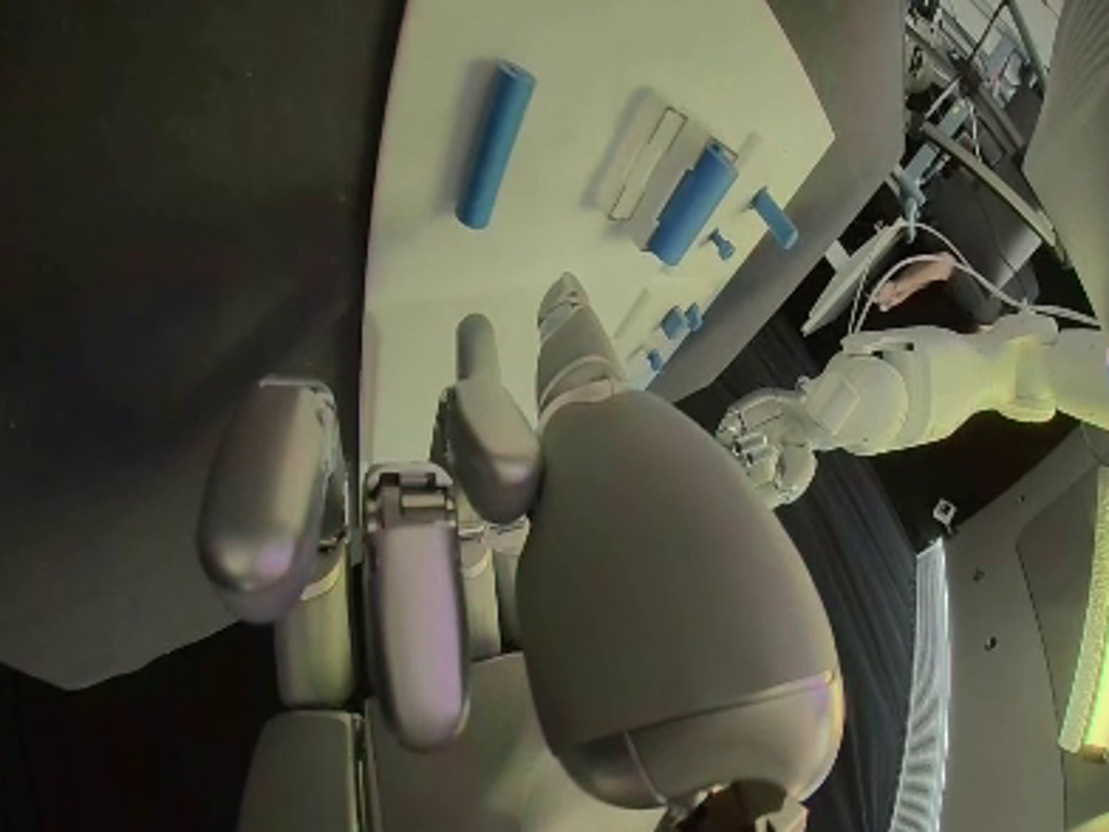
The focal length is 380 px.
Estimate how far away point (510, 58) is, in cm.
10.7
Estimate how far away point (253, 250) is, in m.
0.103
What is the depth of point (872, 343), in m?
0.344
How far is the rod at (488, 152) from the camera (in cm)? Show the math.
True size: about 5.0 cm
Edge pixels: (465, 223), (518, 65)
Size in the image = sqrt((518 - 465)^2 + (223 - 65)^2) = 167 px
Distance from the camera = focal length * true size / size in the image = 380 * 5.0 / 167 = 11.4 cm
